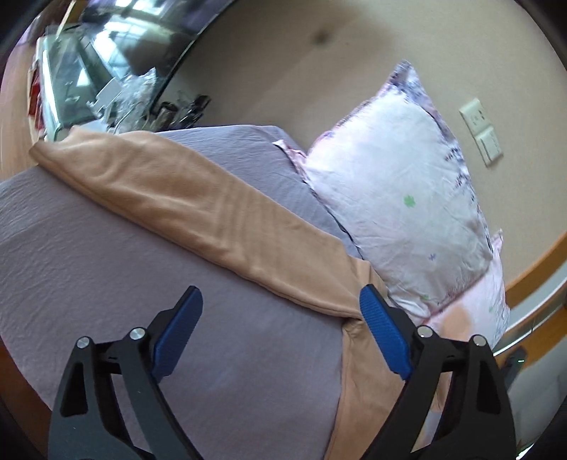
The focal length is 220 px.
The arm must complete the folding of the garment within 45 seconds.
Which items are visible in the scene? The view includes a tan garment, a greyish-purple sheet, patterned pillows, wall switches, a beige wall and a black gripper with blue pads.
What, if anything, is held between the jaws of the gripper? Nothing is held.
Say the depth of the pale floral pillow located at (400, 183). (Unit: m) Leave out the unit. 0.353
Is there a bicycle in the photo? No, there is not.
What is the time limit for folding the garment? The time limit for folding the garment is 45 seconds.
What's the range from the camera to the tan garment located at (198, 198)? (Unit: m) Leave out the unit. 0.187
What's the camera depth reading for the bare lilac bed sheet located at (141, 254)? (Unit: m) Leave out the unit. 0.130
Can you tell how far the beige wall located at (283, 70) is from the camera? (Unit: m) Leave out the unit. 0.454
